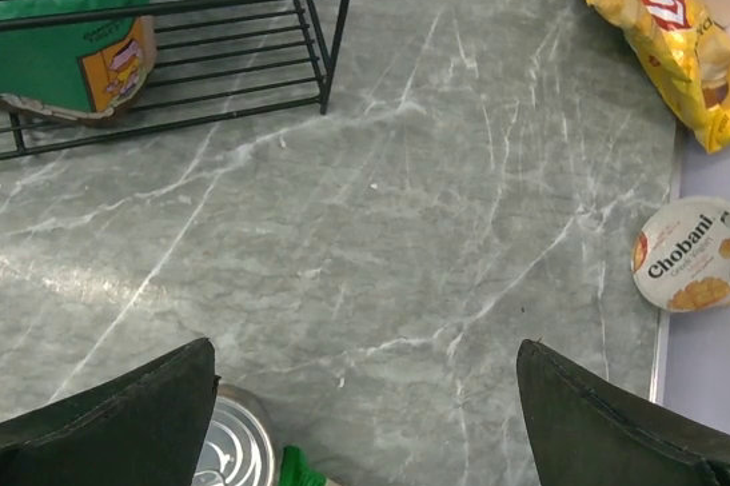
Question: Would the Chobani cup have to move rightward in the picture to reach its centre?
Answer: no

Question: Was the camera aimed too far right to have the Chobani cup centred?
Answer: no

